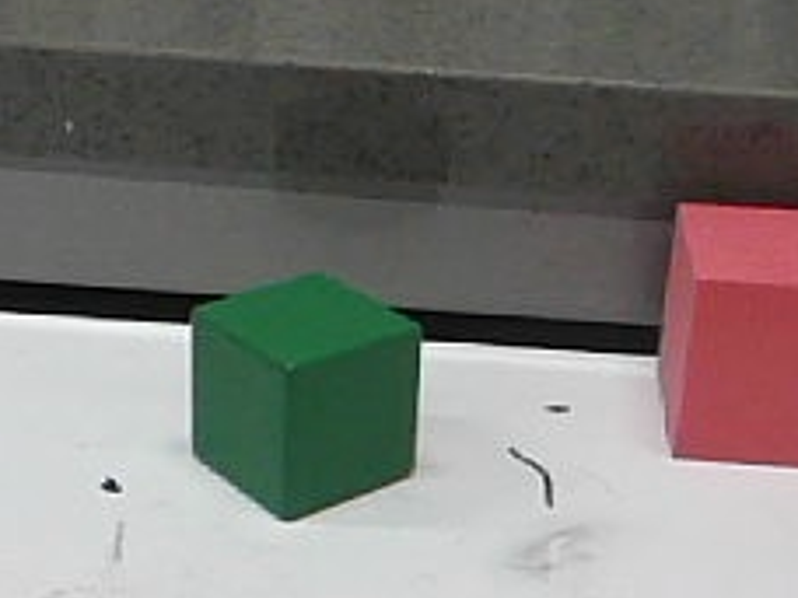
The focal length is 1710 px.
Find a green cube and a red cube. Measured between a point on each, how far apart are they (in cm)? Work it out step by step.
Green cube: pixel (306, 365), depth ≈ 46.2 cm
Red cube: pixel (782, 319), depth ≈ 49.8 cm
Difference across the image ≈ 13.7 cm
Depth difference = 49.8 − 46.2 = 3.6 cm
Distance = √(difference across the image² + depth difference²) = √(13.7² + 3.6²) = 14.2 cm
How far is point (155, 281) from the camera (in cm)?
59.5
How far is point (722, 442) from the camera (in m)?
0.518
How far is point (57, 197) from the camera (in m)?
0.582
